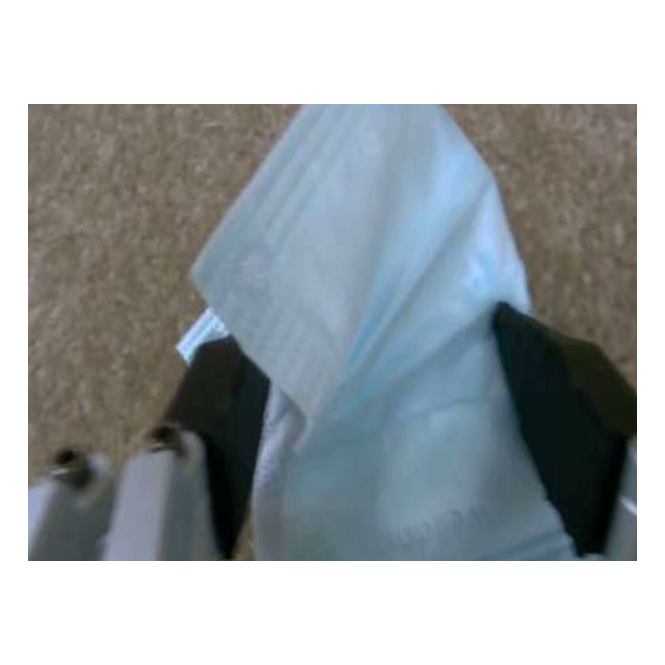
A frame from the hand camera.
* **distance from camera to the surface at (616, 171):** 12 centimeters
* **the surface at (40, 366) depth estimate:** 13 centimeters
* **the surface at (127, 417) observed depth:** 12 centimeters
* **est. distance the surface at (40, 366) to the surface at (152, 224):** 4 centimeters
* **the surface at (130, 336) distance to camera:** 13 centimeters
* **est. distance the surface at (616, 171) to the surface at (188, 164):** 12 centimeters
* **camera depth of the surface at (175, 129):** 14 centimeters
